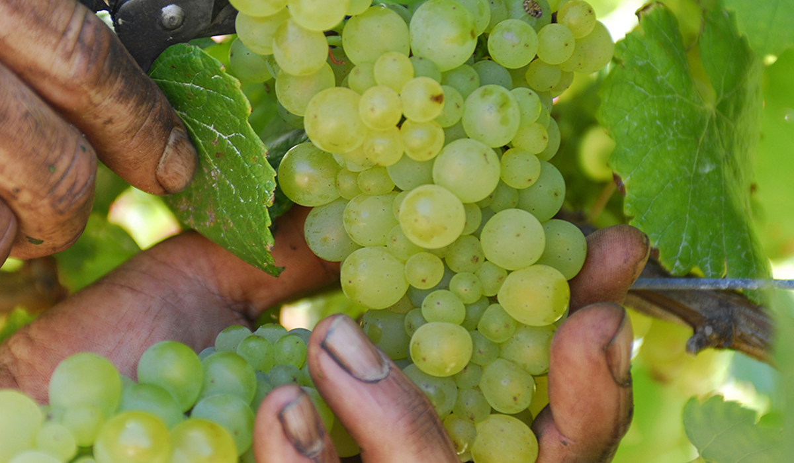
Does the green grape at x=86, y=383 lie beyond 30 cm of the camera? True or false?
false
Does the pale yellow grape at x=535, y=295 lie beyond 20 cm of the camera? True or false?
false
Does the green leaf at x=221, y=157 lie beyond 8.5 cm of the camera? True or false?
true
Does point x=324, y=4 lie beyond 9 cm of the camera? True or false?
true
